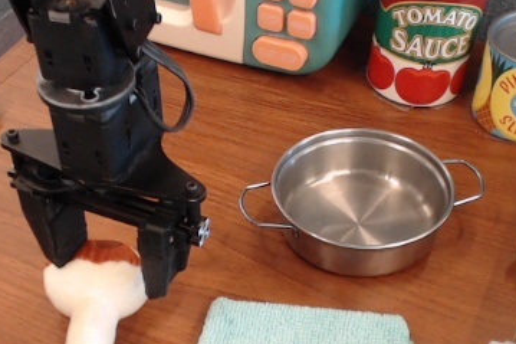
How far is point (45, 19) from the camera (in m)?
0.325
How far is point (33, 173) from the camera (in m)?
0.401
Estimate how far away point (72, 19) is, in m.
0.322
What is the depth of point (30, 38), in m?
0.346
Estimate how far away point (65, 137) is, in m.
0.366
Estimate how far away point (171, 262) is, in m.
0.390
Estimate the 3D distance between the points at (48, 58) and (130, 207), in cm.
7.9
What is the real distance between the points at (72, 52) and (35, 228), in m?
0.110
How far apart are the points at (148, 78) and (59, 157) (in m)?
0.051
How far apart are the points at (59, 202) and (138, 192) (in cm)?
5.9
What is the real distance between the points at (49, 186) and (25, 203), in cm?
1.5
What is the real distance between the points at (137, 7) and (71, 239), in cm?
13.7
